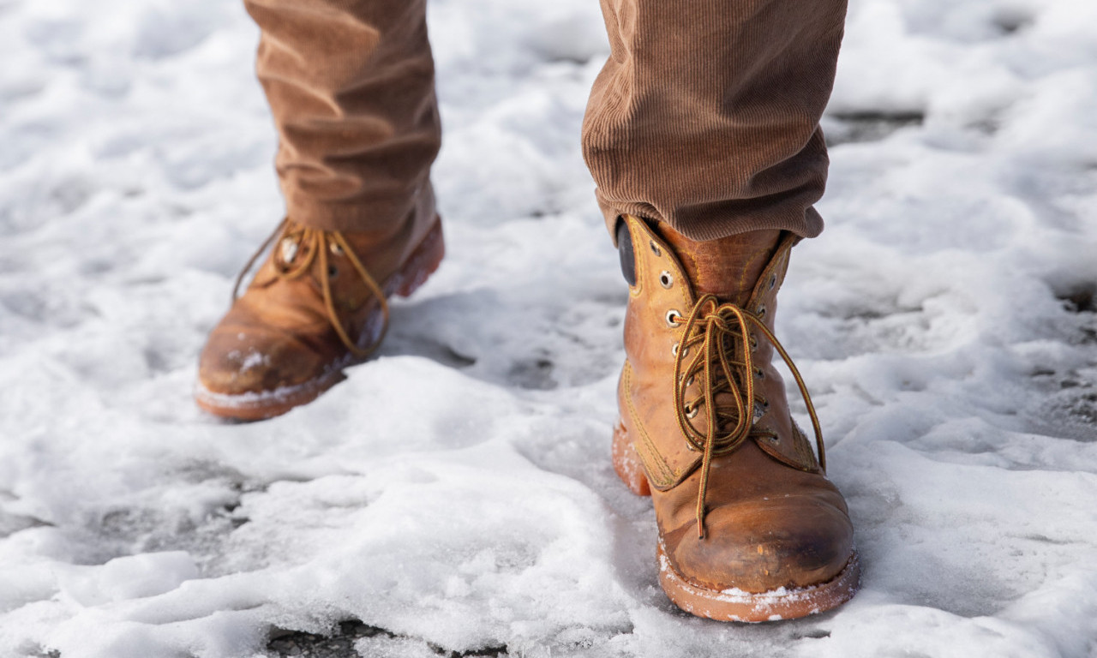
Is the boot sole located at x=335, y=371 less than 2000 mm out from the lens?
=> Yes.
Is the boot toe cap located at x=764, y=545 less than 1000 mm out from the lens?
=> Yes.
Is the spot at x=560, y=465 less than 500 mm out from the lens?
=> No.
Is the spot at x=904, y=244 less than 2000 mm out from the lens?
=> Yes.
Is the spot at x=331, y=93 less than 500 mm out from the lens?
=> No.
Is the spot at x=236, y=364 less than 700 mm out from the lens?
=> No.
